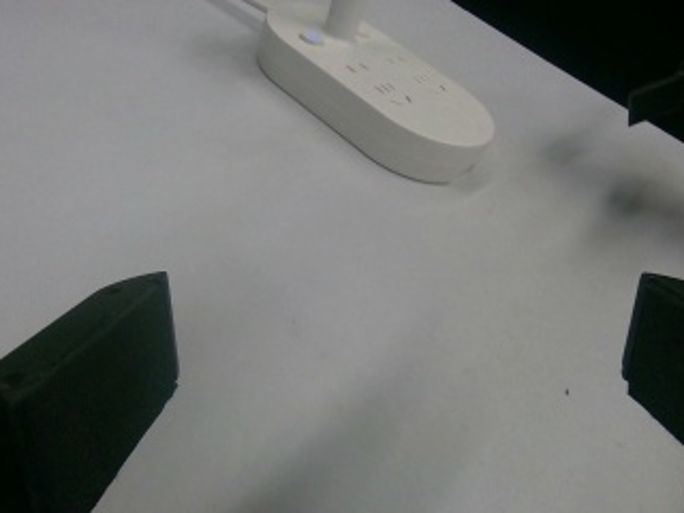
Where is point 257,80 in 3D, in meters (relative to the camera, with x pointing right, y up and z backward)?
(-0.055, 0.116, -0.306)

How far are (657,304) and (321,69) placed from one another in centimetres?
24.4

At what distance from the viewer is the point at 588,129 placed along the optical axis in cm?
43.0

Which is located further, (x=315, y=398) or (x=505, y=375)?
(x=505, y=375)

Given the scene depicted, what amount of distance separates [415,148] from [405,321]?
108 millimetres

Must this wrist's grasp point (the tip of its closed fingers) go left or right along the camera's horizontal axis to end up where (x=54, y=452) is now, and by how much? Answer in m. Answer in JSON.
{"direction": "left", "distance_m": 0.049}

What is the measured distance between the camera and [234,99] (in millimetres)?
284

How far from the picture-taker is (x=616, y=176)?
380mm

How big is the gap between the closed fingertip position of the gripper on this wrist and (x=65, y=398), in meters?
0.073

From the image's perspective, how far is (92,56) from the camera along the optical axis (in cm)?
27.0

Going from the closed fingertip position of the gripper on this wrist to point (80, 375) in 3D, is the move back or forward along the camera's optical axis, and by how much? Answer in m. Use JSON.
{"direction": "back", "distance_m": 0.050}

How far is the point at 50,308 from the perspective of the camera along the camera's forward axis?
6.52 inches

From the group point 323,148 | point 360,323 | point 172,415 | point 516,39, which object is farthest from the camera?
point 516,39

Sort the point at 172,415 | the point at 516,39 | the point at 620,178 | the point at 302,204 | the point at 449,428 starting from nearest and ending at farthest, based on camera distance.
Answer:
the point at 172,415 < the point at 449,428 < the point at 302,204 < the point at 620,178 < the point at 516,39

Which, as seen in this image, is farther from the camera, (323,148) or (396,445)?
(323,148)

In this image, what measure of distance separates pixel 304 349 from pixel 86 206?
0.111 metres

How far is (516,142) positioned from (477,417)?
250 millimetres

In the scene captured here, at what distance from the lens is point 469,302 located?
0.756 ft

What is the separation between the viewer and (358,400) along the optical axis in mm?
178

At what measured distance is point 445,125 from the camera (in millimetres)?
280

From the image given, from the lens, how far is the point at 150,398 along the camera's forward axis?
8.0cm

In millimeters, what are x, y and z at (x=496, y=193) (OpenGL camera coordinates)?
(103, 42, -305)

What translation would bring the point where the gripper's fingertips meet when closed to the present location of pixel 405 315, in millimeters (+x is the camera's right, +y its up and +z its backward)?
(16, -19, -100)

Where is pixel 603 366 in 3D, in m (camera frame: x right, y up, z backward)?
(0.133, -0.056, -0.229)

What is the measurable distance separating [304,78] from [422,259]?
13.9 cm

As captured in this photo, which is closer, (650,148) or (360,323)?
(360,323)

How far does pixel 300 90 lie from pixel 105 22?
0.132 meters
